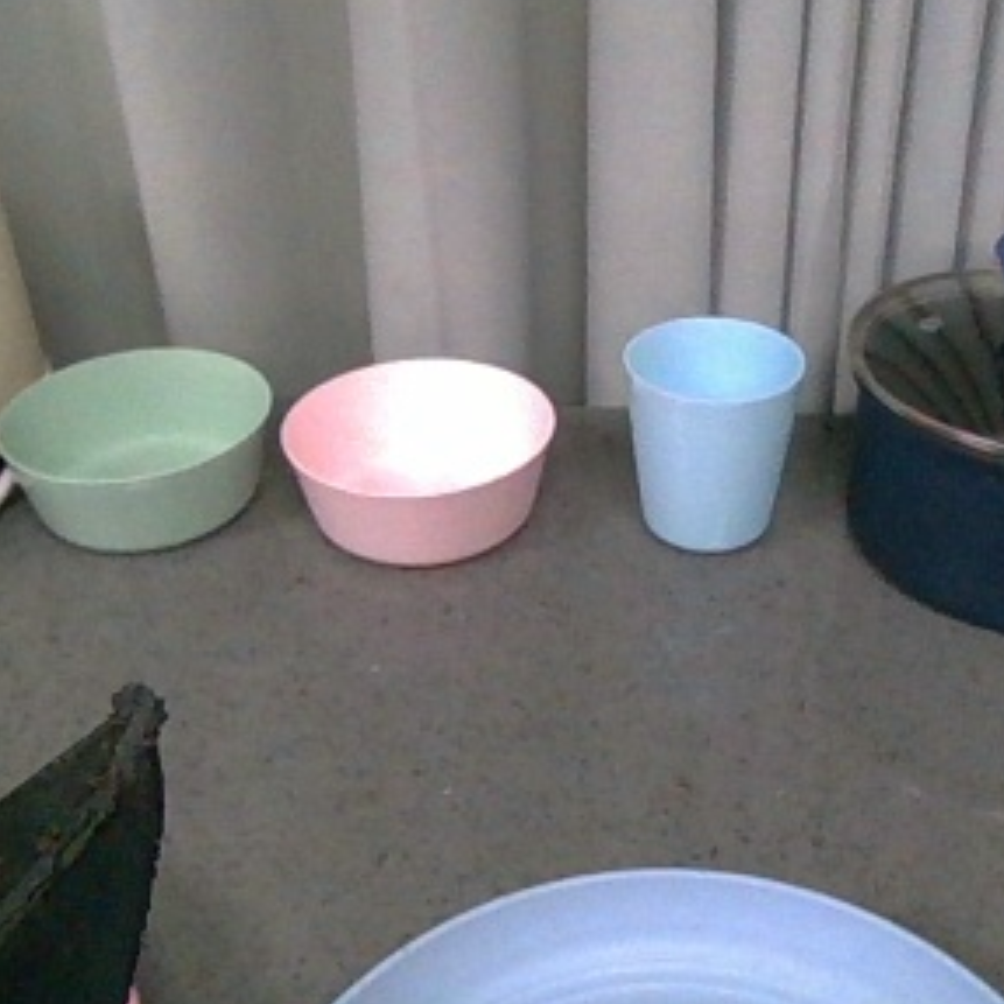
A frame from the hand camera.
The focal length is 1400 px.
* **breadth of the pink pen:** pink pen not visible
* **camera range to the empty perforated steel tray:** no empty perforated steel tray visible
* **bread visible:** no
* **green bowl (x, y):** (x=131, y=446)
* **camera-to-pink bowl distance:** 64 centimeters
